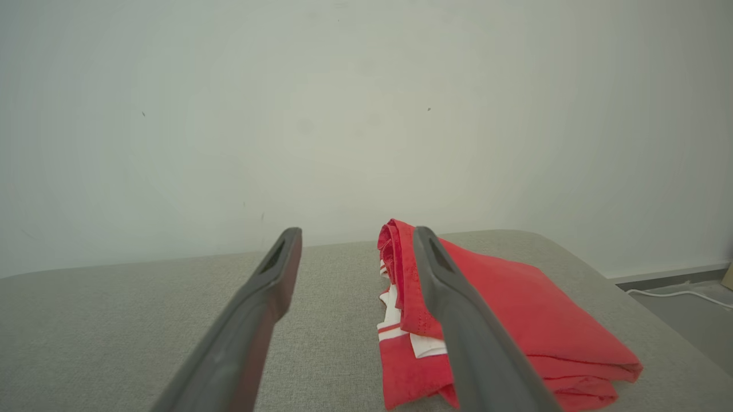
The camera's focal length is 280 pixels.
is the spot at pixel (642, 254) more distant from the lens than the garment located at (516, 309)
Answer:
yes
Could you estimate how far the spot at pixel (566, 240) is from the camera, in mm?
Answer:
668mm
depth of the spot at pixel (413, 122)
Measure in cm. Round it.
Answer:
56cm
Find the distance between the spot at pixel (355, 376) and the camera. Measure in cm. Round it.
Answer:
24cm
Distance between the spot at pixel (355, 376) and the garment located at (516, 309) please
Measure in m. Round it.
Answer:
0.15m
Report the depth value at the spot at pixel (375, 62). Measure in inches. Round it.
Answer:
20in
